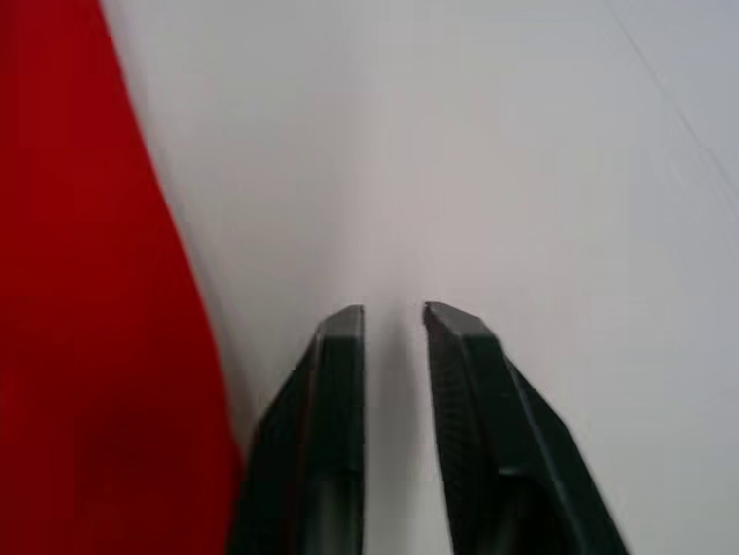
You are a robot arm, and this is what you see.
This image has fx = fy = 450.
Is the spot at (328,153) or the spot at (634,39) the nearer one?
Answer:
The spot at (328,153)
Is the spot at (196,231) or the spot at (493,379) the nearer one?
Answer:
The spot at (493,379)
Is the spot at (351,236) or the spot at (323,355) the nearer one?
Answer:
The spot at (323,355)
